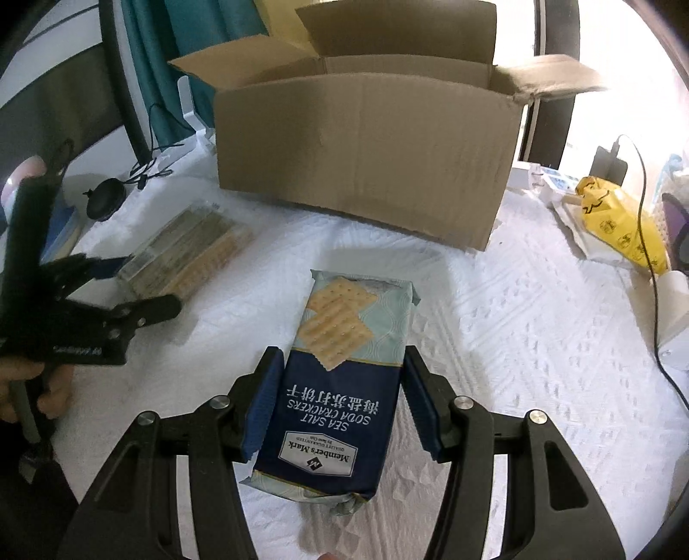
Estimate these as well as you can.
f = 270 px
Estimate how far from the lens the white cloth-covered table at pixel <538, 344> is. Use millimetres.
Looks like 135 millimetres.

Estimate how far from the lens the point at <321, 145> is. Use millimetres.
Looks like 180 millimetres.

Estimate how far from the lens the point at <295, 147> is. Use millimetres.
Looks like 190 millimetres.

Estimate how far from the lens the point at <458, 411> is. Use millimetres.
Looks like 72 millimetres.

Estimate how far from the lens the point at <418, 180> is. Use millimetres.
Looks like 168 millimetres.

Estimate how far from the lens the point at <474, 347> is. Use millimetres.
Looks like 143 millimetres.

